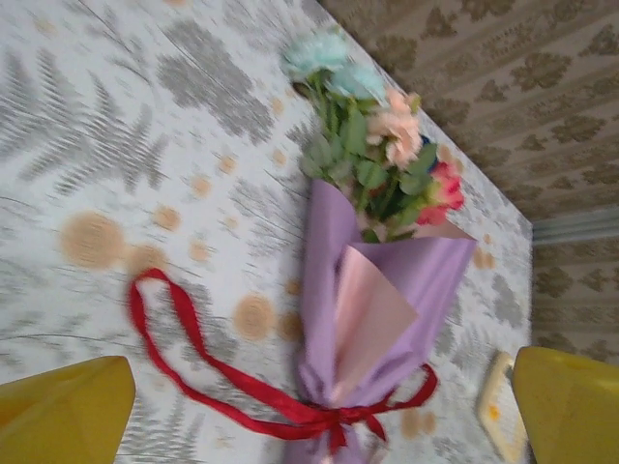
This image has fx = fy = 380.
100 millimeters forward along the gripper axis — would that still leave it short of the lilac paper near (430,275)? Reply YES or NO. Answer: YES
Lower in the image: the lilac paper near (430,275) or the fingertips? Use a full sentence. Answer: In the image, the fingertips appear lower than the lilac paper near (430,275).
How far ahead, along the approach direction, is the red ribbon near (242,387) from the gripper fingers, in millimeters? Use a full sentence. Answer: Depth-wise, along the approach, the red ribbon near (242,387) lies in front of the fingers by 148 millimeters.
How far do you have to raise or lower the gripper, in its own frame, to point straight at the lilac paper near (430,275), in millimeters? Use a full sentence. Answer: The gripper's vertical error to the lilac paper near (430,275), expressed in its own frame, is 111 millimeters down.
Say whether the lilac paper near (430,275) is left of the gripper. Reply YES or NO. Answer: NO
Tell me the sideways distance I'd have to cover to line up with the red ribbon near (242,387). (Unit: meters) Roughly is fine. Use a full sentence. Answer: The lateral move that lines the hand up with the red ribbon near (242,387) is 0.06 meters left.
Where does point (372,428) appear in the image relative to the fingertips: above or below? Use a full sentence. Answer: In the image, point (372,428) is below the fingertips.
